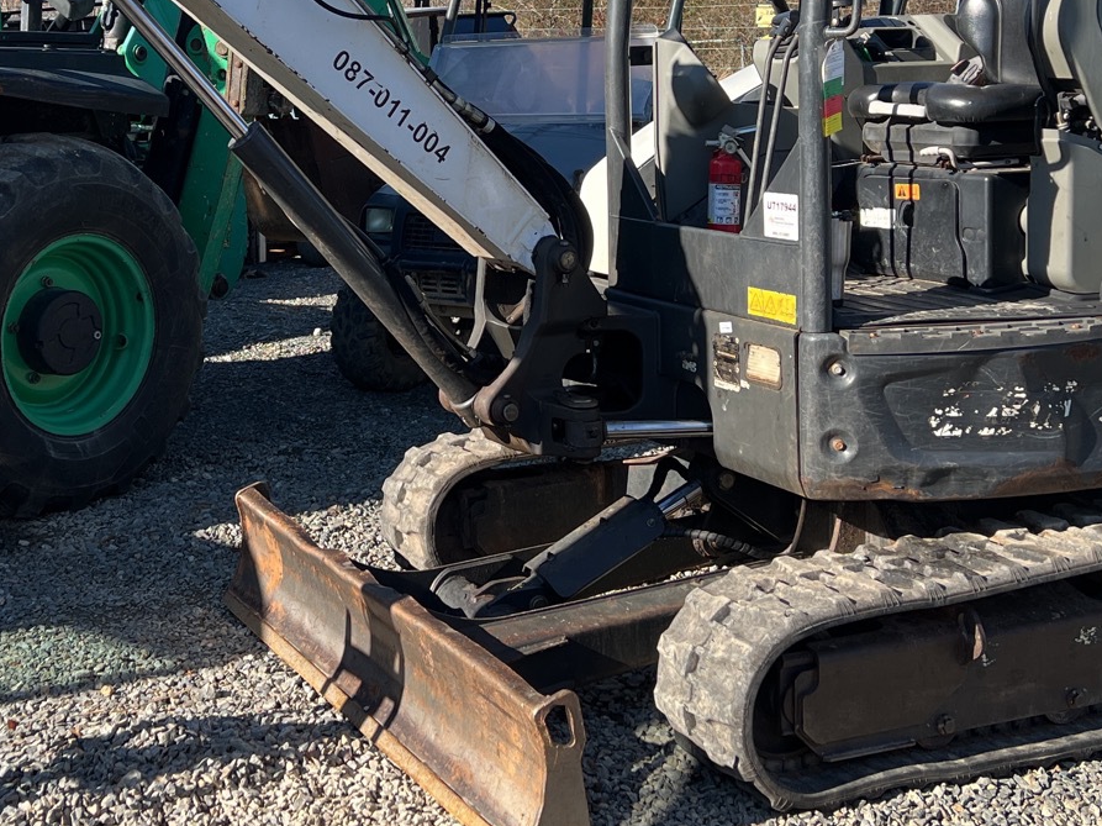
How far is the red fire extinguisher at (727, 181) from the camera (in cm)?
421.1
